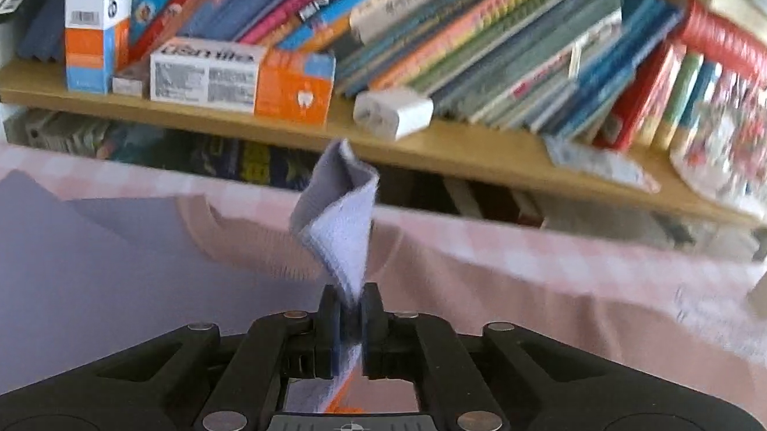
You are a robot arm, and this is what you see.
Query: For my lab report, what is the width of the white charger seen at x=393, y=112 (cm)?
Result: 6.6 cm.
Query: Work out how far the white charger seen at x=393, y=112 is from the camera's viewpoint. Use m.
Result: 0.323 m.
